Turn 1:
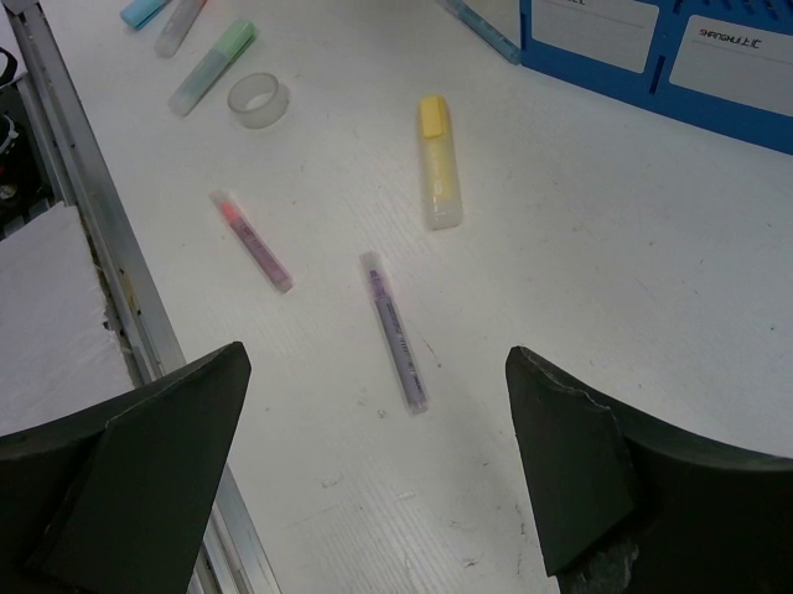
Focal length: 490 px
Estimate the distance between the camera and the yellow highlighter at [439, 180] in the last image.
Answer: 35.4cm
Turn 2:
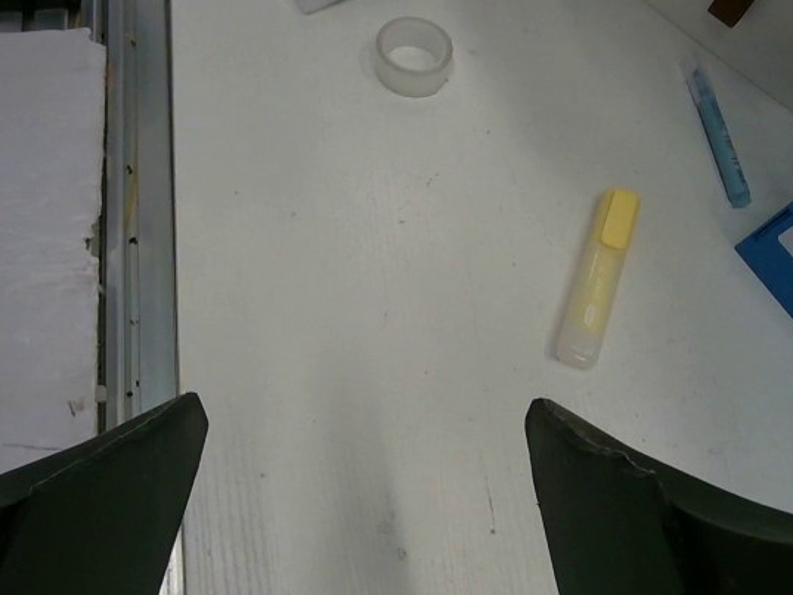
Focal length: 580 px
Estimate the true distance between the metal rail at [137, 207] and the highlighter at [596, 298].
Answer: 28.0cm
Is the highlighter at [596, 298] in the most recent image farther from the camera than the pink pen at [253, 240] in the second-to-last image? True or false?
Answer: False
